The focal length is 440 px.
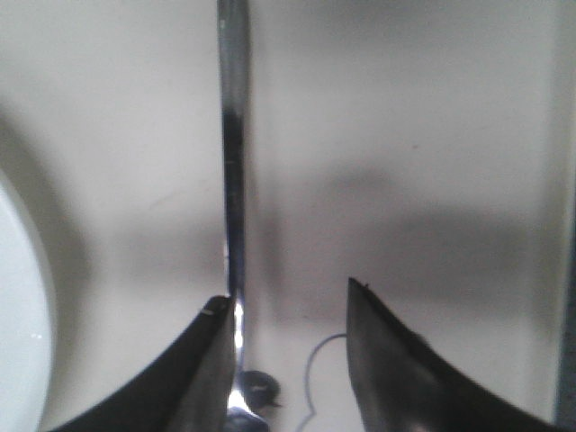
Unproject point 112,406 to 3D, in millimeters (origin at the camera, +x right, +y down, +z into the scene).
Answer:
(-27, 31, 69)

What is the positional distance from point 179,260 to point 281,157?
0.052 m

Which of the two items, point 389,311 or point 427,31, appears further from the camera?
point 427,31

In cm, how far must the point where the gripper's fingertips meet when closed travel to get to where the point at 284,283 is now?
4.4

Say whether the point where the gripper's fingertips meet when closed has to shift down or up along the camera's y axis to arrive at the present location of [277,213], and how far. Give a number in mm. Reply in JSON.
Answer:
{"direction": "up", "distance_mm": 29}

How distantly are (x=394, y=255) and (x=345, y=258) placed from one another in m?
0.018

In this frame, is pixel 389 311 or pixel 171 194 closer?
pixel 389 311

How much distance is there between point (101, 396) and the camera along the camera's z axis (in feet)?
0.540

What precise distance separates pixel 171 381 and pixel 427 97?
122mm

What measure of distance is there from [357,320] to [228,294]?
7.1 cm

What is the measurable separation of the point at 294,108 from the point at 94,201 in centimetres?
7.7

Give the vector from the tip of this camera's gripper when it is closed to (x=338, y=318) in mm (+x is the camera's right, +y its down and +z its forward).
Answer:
(17, 9, 46)

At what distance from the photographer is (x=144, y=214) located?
157mm

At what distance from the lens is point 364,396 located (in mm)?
99

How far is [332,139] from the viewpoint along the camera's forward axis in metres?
0.154

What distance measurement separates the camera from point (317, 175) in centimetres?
15.6

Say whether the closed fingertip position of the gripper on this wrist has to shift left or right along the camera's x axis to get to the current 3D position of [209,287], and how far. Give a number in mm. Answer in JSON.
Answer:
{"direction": "left", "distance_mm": 30}

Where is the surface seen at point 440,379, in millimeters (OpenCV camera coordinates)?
(26, 29, 74)

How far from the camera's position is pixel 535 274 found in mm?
160

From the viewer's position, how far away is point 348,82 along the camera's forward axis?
0.497 ft

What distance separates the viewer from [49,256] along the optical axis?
158mm

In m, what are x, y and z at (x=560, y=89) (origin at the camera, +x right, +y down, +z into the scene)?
(0.090, -0.038, 0.146)

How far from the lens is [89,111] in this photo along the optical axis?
15.2 cm

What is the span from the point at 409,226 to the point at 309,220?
0.036m
